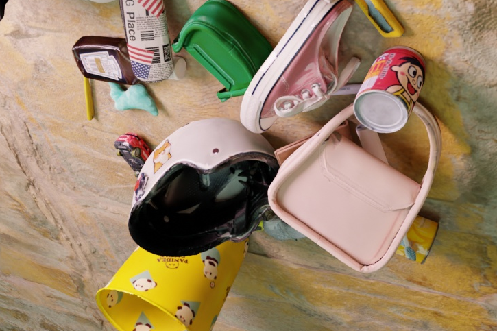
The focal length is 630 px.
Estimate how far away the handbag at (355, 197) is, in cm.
85.1
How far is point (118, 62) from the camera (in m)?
0.98
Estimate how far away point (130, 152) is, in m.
1.17
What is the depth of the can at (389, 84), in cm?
76.4
